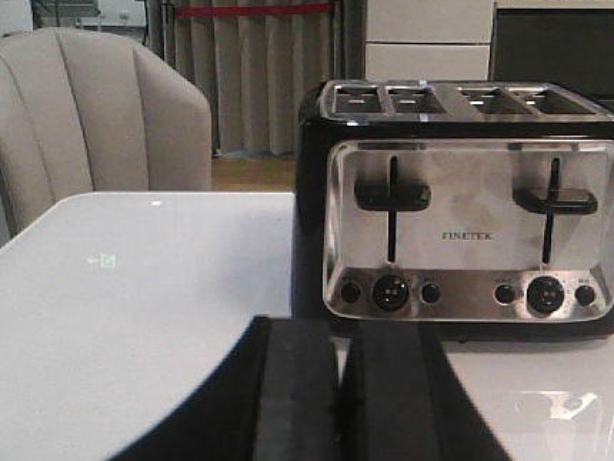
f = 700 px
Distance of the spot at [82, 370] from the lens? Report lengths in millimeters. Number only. 517
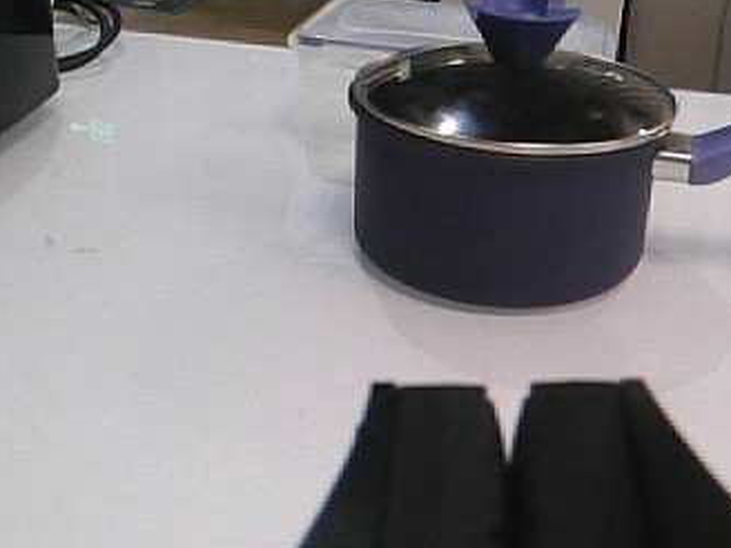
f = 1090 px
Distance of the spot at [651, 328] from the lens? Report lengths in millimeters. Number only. 536
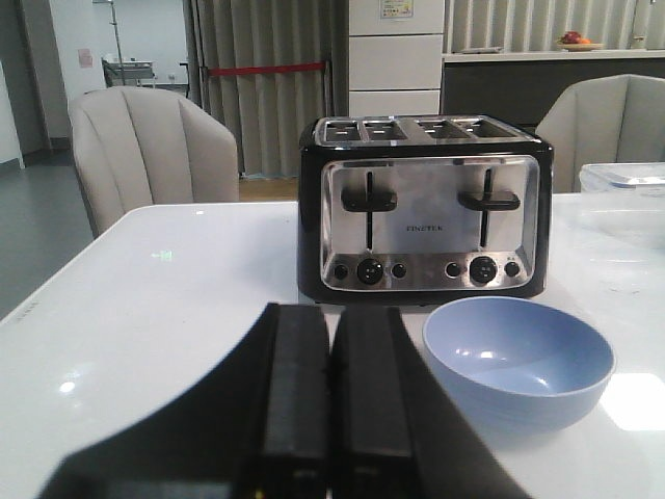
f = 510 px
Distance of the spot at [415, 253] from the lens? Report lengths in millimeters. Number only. 520
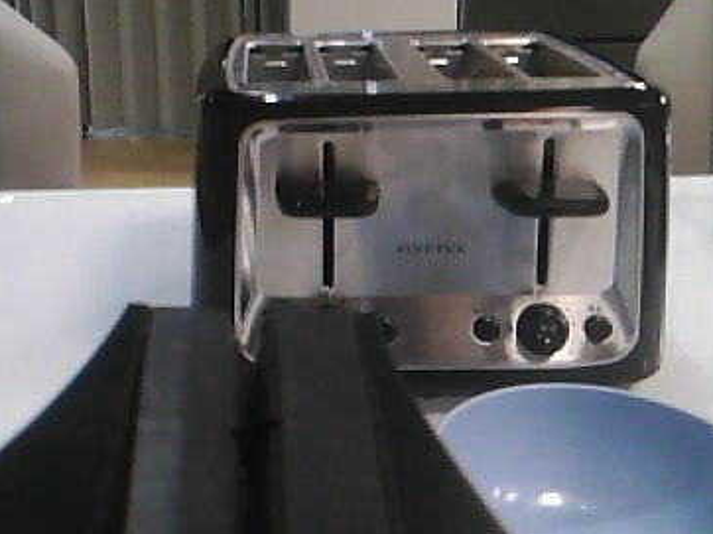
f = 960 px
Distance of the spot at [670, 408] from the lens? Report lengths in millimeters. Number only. 451
